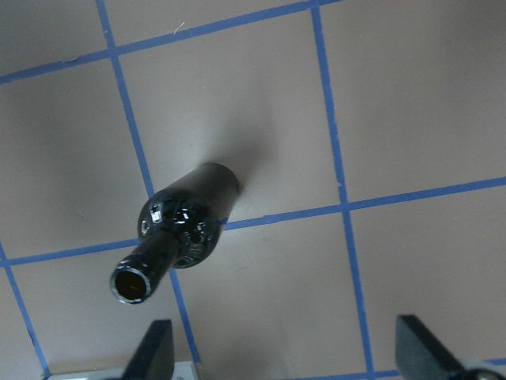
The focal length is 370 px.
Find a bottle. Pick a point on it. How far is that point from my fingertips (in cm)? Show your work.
Where the fingertips would meet: pixel (282, 325), depth ≈ 16.0 cm
Bottle: pixel (183, 218), depth ≈ 29.8 cm
Ahead = object depth - fingertip depth = 29.8 - 16.0 = 13.8 cm
Right of the fingertips ≈ -7.1 cm
Down from the fingertips ≈ -3.5 cm
Distance = sqrt(ahead^2 + right^2 + down^2) = sqrt(13.8^2 + (-7.1)^2 + (-3.5)^2) = 15.9 cm
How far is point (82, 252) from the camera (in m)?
0.503
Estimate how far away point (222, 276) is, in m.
0.494
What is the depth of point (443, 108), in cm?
41.6
